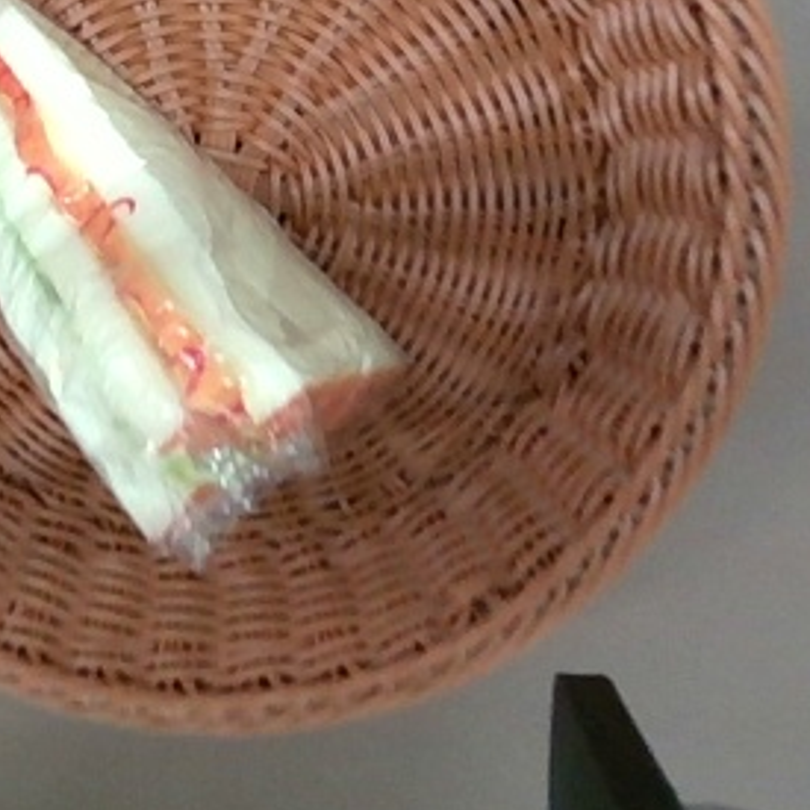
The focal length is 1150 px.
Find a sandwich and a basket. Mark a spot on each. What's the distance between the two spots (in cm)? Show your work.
Sandwich: at (142, 293), depth ≈ 23.9 cm
Basket: at (537, 45), depth ≈ 31.2 cm
Offset across the image ≈ 12.0 cm
Depth offset = 31.2 - 23.9 = 7.3 cm
Distance = √(offset across the image² + depth offset²) = √(12.0² + 7.3²) = 14.0 cm
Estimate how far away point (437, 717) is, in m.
0.384
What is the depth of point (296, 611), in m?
0.336
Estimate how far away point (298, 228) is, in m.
0.332
